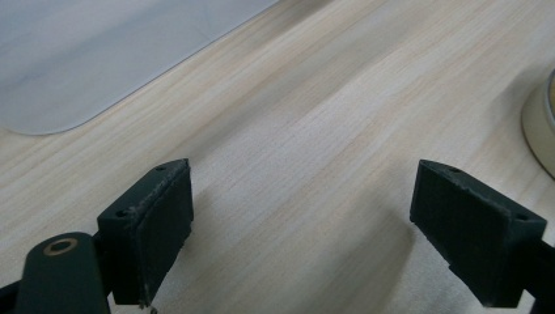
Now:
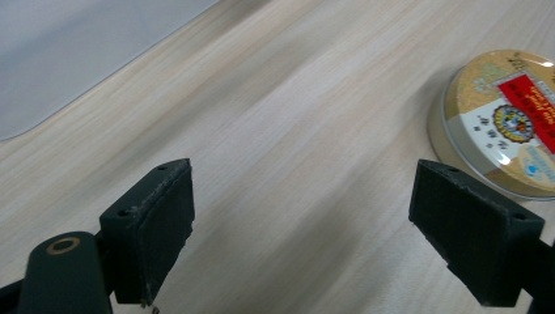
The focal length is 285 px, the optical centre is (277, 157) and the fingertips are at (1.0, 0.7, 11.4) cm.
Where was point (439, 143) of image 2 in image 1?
[541, 148]
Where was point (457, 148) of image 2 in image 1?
out of view
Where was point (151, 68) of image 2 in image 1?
[210, 64]
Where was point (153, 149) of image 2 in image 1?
[212, 146]
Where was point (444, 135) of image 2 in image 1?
[552, 136]
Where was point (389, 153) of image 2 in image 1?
[480, 158]
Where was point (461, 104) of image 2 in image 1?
out of view
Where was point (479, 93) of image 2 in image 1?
out of view
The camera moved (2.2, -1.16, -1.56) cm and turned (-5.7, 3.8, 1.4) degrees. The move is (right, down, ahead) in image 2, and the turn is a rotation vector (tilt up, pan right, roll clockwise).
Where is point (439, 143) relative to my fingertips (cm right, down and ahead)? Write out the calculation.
Match in image 1: (541, 148)
Lens distortion: small
With the camera's turn undone = (541, 148) rotated by (5.7, -3.8, -1.4) degrees = (509, 115)
Disparity in x = 509 − 439 = 70 px
Pixels from centre = 509 − 277 = 232 px
Depth = (focal length × move right − pixels from centre × move ahead) ÷ disparity = (285 × 2.2 − 232 × (-1.56)) ÷ 70 = (627 − (-361.92)) ÷ 70 = 988.92 ÷ 70 = 14.1 cm
Right of the camera = (x − centre x) × depth ÷ focal length = (439 − 277) × 14.1 ÷ 285 = 8.0 cm
Down from the camera = (y − centre y) × depth ÷ focal length = (143 − 157) × 14.1 ÷ 285 = -0.7 cm
From the fingertips = (right, down, depth) − fingertips = (8.0, -0.7, 14.1) − (1.0, 0.7, 11.4) = (7.0, -1.4, 2.7) cm
Is that point where the fingertips would close? no
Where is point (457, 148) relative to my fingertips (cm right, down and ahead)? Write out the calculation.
Match in image 1: out of view, so can't triangulate
Depth by eye ≈ 12.3 cm
Right of the camera = (x − centre x) × depth ÷ focal length = (457 − 277) × 12.3 ÷ 285 = 7.8 cm
Down from the camera = (y − centre y) × depth ÷ focal length = (148 − 157) × 12.3 ÷ 285 = -0.4 cm
From the fingertips = (right, down, depth) − fingertips = (7.8, -0.4, 12.3) − (1.0, 0.7, 11.4) = (6.8, -1.1, 0.9) cm
Is that point where the fingertips would close? no
